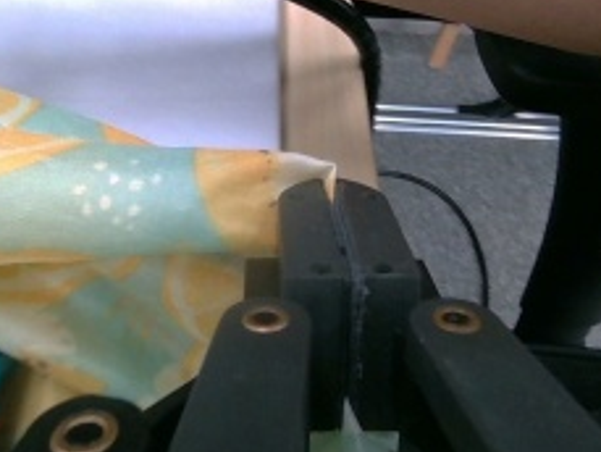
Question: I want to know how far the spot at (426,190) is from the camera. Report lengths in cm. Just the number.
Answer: 118.0

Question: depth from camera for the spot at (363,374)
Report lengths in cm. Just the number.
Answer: 8.2

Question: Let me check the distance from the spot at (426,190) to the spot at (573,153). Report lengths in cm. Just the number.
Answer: 88.1

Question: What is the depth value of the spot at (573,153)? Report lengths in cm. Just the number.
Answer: 30.7

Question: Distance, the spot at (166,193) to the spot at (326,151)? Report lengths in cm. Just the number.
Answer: 11.8

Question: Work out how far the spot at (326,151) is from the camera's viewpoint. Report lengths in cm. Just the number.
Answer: 22.9

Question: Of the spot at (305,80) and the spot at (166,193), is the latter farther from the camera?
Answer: Nope

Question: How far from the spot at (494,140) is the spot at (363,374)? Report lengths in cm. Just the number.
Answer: 130.8

